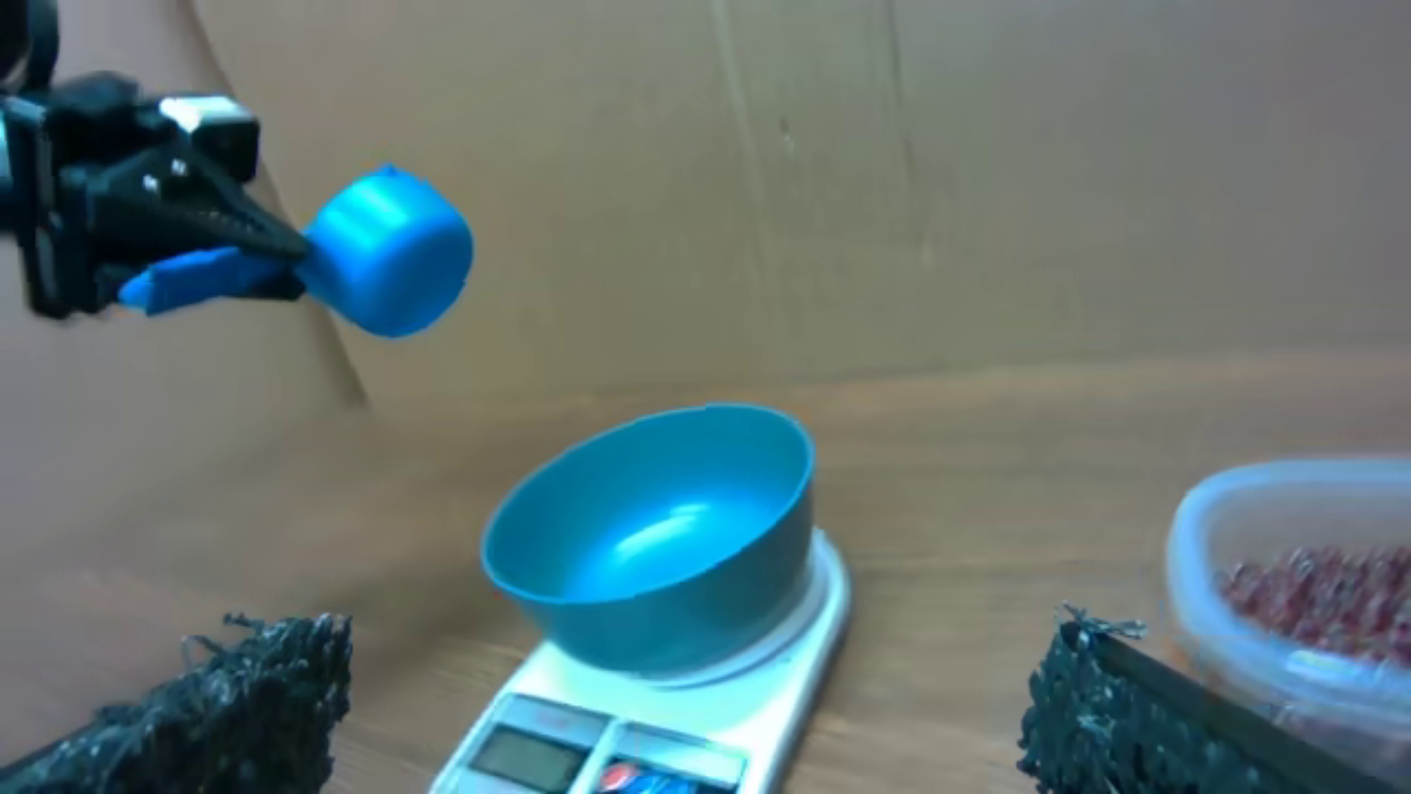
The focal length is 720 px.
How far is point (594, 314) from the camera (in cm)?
78.5
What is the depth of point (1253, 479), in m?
0.283
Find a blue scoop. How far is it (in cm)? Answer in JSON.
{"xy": [384, 267], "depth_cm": 35.6}
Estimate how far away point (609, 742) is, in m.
0.320
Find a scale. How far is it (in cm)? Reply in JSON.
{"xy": [585, 728], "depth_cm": 33.0}
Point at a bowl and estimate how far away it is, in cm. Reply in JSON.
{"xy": [644, 552], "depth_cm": 41.6}
